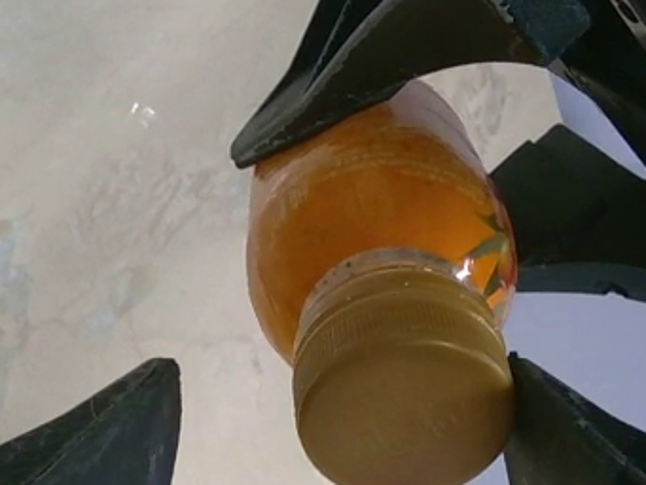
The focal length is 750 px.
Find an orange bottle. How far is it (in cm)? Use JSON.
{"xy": [379, 243], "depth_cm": 15.0}
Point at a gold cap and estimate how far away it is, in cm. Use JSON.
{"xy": [400, 362], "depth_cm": 12.2}
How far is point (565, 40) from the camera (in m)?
0.119
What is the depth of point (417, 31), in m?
0.145
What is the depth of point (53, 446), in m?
0.096
